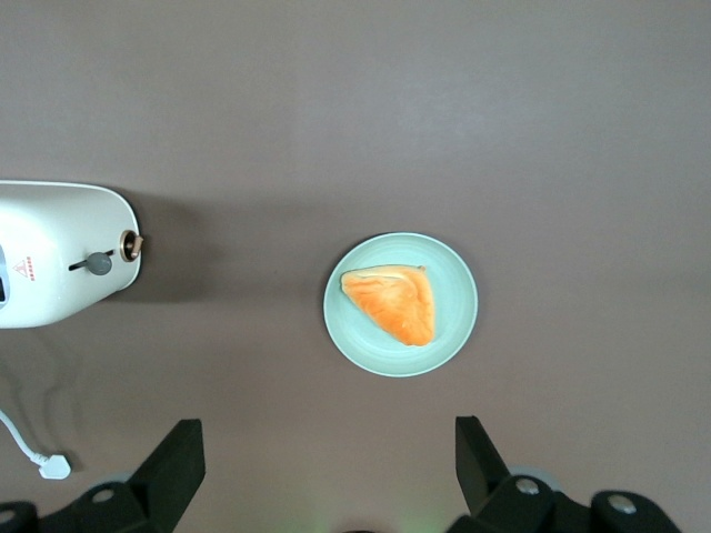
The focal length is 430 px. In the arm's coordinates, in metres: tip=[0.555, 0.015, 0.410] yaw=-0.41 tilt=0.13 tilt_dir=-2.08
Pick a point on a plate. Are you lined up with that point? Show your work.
Plate: at (456, 289)
Spot straight below the gripper: (357, 229)
Offset right in the picture ≈ 0.128 m
Offset up in the picture ≈ -0.082 m
Picture right, in the arm's axes = (cos(yaw), sin(yaw)) = (cos(-0.41), sin(-0.41)) = (0.917, -0.399)
Picture up, in the arm's axes = (-sin(yaw), cos(yaw)) = (0.399, 0.917)
Move = offset right × picture right + offset up × picture up = 0.128 × (0.917, -0.399) + (-0.082) × (0.399, 0.917) = (0.085, -0.126) m
New position = tip + move = (0.555, 0.015) + (0.085, -0.126) = (0.640, -0.111) m
Length of the move = √(0.085² + (-0.126)²) = 0.152 m
Lined up (within 0.02 m)? 0.152 ≥ 0.02, so no
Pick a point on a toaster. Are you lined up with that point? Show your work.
Toaster: at (56, 255)
Spot straight below the gripper: (357, 229)
Offset right in the picture ≈ -0.284 m
Offset up in the picture ≈ 0.008 m (measured parallel to the ground, though from here the point appears below the landing spot)
Picture right, in the arm's axes = (cos(yaw), sin(yaw)) = (cos(-0.41), sin(-0.41)) = (0.917, -0.399)
Picture up, in the arm's axes = (-sin(yaw), cos(yaw)) = (0.399, 0.917)
Move = offset right × picture right + offset up × picture up = -0.284 × (0.917, -0.399) + 0.008 × (0.399, 0.917) = (-0.257, 0.121) m
New position = tip + move = (0.555, 0.015) + (-0.257, 0.121) = (0.298, 0.136) m
Length of the move = √((-0.257)² + 0.121²) = 0.284 m
Lined up (within 0.02 m)? 0.284 ≥ 0.02, so no
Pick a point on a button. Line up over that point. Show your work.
Button: at (98, 263)
Spot straight below the gripper: (357, 229)
Offset right in the picture ≈ -0.262 m
Offset up in the picture ≈ -0.008 m
Picture right, in the arm's axes = (cos(yaw), sin(yaw)) = (cos(-0.41), sin(-0.41)) = (0.917, -0.399)
Picture up, in the arm's axes = (-sin(yaw), cos(yaw)) = (0.399, 0.917)
Move = offset right × picture right + offset up × picture up = -0.262 × (0.917, -0.399) + (-0.008) × (0.399, 0.917) = (-0.243, 0.097) m
New position = tip + move = (0.555, 0.015) + (-0.243, 0.097) = (0.312, 0.112) m
Length of the move = √((-0.243)² + 0.097²) = 0.262 m
Lined up before moving (within 0.02 m)? 0.262 ≥ 0.02, so no
